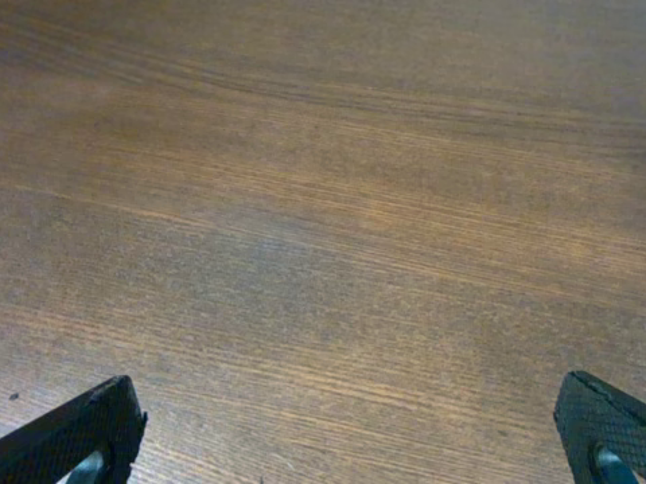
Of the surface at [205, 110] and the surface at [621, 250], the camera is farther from the surface at [205, 110].
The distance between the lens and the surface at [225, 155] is 11.4 inches.
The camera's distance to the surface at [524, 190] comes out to 9.9 inches.
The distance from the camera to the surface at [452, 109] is 11.2 inches.
